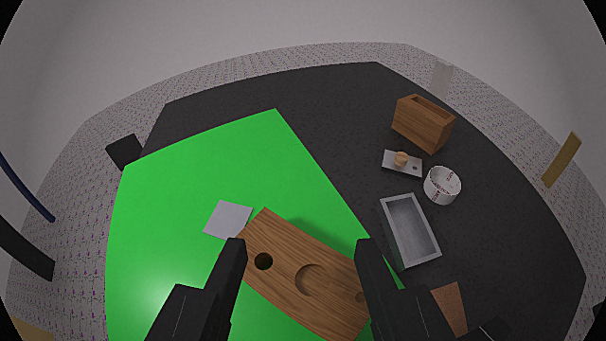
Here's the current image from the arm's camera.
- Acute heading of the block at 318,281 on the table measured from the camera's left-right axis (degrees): 36
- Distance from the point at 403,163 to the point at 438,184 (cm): 6.9
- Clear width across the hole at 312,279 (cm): 3.2
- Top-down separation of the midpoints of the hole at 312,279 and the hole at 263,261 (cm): 5.0
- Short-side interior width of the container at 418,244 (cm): 4.0
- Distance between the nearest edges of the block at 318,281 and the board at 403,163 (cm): 16.3
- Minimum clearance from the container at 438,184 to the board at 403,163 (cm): 0.7
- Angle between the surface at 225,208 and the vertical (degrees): 90
